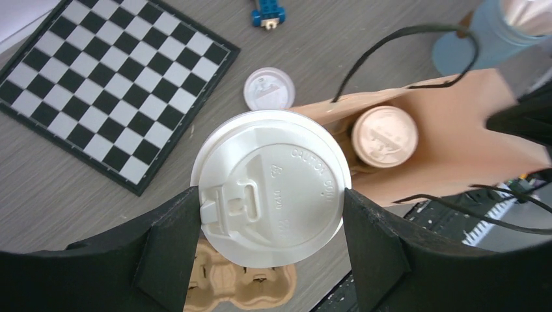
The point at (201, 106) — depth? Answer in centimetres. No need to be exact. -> 50 cm
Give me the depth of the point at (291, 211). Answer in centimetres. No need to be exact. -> 15 cm
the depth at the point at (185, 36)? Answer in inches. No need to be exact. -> 20 in
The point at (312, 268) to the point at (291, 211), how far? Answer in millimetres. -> 387 mm
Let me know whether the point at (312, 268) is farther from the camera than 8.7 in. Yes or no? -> Yes
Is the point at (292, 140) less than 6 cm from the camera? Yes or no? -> No
